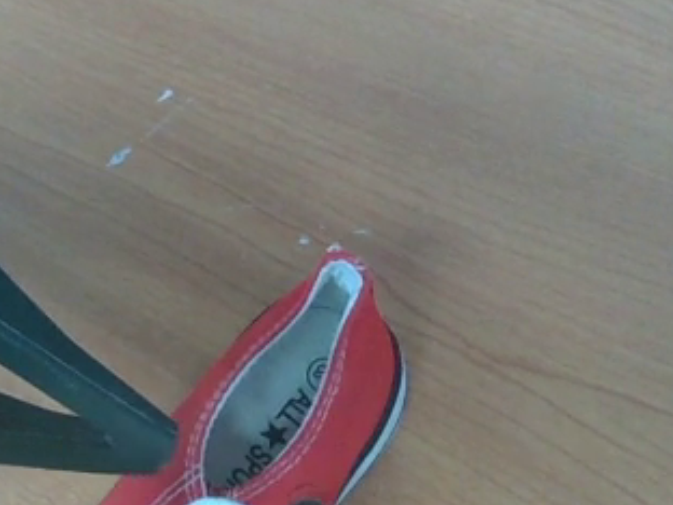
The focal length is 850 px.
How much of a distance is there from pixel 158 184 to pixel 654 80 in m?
0.219

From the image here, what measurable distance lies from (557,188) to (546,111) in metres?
0.038

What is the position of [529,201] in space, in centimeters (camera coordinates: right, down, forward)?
(7.8, -2.1, 35.3)

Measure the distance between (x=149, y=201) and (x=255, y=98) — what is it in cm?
7.0

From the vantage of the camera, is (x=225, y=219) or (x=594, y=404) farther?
(x=225, y=219)

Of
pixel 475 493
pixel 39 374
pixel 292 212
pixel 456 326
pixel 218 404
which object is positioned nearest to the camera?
pixel 39 374

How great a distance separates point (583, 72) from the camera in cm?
37.7

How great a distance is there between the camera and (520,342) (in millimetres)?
328

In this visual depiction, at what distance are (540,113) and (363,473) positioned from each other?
0.562 ft

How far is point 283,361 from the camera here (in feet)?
0.942

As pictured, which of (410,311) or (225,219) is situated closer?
(410,311)

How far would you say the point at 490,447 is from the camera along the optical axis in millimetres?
313

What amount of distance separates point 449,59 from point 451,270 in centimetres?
10.5

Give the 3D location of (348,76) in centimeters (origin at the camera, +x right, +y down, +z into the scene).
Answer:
(0.5, -8.1, 39.2)

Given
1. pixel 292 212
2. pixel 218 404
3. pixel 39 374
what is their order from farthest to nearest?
1. pixel 292 212
2. pixel 218 404
3. pixel 39 374

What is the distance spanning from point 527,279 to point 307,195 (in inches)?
3.85

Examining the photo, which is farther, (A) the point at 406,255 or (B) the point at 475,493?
(A) the point at 406,255

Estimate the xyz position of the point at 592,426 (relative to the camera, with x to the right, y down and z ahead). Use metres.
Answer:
(0.091, 0.062, 0.312)

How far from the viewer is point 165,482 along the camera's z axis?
0.261 metres

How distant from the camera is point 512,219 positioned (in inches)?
13.81

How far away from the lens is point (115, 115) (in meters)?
0.399

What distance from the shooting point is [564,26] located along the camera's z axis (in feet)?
1.275

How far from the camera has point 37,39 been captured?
0.427 metres
